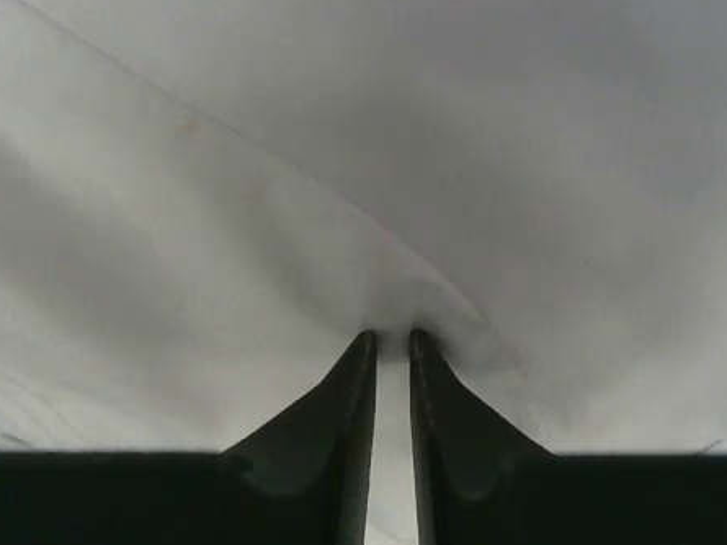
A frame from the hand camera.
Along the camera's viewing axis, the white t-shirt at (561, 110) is 103 mm out.
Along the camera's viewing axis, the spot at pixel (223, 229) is 131 mm out.
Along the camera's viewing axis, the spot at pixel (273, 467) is 75 mm out.
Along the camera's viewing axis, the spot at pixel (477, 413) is 95 mm out.
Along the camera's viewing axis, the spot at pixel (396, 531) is 207 mm out.
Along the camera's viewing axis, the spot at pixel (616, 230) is 119 mm out.
